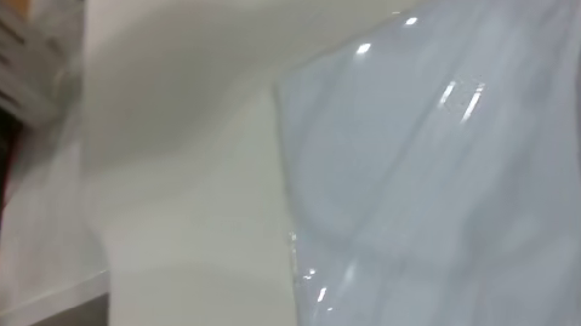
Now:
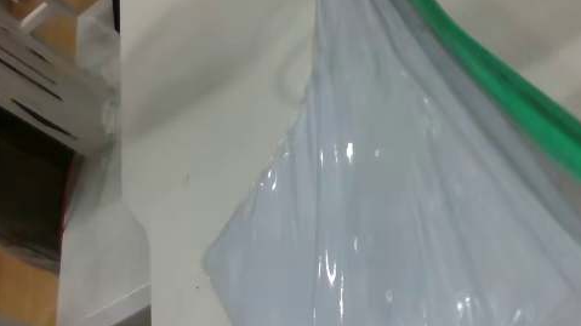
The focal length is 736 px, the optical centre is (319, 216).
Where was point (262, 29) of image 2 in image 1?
[257, 30]
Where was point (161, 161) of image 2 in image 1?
[132, 168]
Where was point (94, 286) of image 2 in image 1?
[35, 270]
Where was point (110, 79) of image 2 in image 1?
[64, 43]
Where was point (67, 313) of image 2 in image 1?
[4, 296]
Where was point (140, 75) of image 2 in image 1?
[110, 64]
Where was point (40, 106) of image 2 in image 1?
out of view
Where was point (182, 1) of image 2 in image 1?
out of view
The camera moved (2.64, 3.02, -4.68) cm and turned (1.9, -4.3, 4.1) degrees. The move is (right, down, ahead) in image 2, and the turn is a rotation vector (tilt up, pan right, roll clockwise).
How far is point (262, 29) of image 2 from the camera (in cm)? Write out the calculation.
Match in image 1: (257, 30)
Lens distortion: small
Corrected for the turn = (257, 30) rotated by (-1.9, 4.3, -4.1) degrees = (301, 59)
Parallax in x = 301 - 262 = 39 px
Pixels from centre = 301 - 319 = -18 px
Depth = (focal length · move right - pixels from centre · move ahead) / parallax = (736 · 2.64 - (-18) · (-4.68)) / 39 = (1943.04 - 84.24) / 39 = 1858.8 / 39 = 47.7 cm
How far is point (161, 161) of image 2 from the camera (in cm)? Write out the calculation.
Match in image 1: (132, 168)
Lens distortion: small
Corrected for the turn = (132, 168) rotated by (-1.9, 4.3, -4.1) degrees = (188, 204)
Parallax in y = 204 - 161 = 43 px
Pixels from centre = 204 - 216 = -12 px
Depth = (focal length · move down - pixels from centre · move ahead) / parallax = (736 · 3.02 - (-12) · (-4.68)) / 43 = (2222.72 - 56.16) / 43 = 2166.56 / 43 = 50.4 cm
